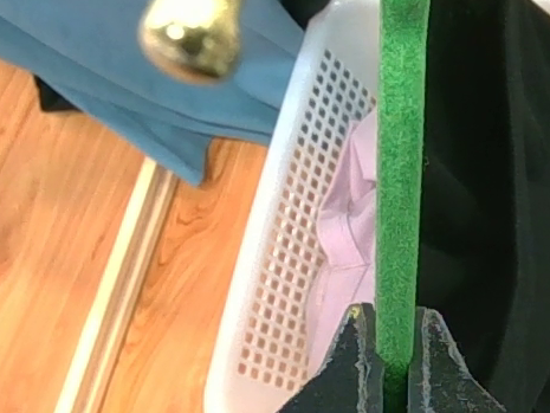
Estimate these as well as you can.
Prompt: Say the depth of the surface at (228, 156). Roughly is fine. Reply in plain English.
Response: Along the camera's viewing axis, the surface at (228, 156) is 70 cm out.

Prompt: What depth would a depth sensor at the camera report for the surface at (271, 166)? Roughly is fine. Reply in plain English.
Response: Measured from the camera, the surface at (271, 166) is 55 cm away.

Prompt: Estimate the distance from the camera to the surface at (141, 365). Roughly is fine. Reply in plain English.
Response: The range from the camera to the surface at (141, 365) is 65 cm.

